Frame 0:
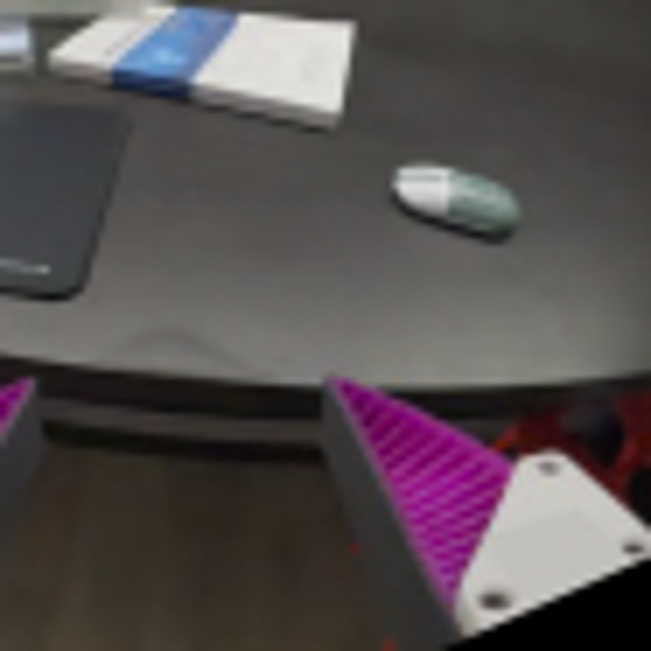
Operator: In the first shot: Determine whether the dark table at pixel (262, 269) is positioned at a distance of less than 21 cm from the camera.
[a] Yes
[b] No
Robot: [b]
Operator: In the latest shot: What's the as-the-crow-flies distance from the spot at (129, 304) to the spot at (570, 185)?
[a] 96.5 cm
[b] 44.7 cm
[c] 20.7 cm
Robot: [b]
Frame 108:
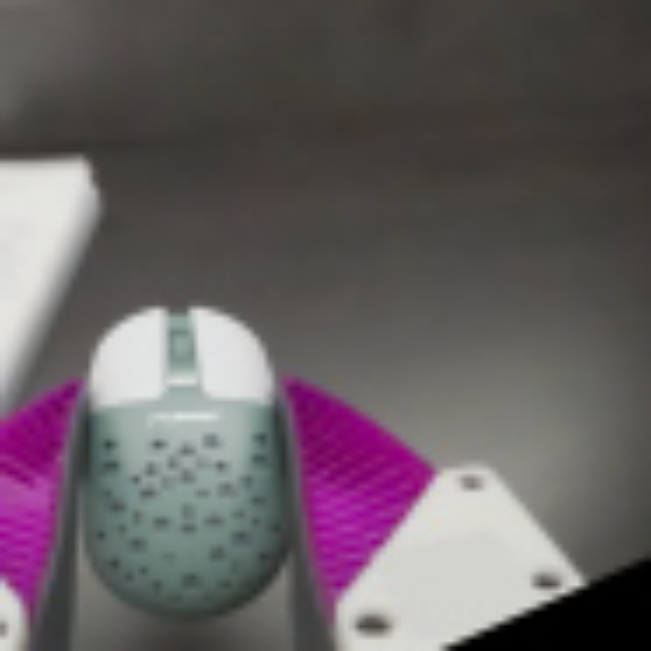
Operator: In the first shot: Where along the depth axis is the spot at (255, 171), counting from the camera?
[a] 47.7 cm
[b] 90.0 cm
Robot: [a]
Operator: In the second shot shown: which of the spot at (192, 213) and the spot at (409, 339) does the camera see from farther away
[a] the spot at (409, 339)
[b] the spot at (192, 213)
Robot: [b]
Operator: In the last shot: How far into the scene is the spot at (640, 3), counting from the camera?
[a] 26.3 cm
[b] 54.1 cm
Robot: [b]
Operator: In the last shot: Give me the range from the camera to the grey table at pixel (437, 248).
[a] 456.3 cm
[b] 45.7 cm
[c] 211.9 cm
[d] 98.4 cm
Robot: [b]
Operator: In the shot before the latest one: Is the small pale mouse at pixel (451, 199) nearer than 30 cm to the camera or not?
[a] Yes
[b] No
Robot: [b]
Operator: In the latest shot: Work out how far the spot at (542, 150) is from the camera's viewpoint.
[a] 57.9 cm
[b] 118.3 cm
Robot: [a]
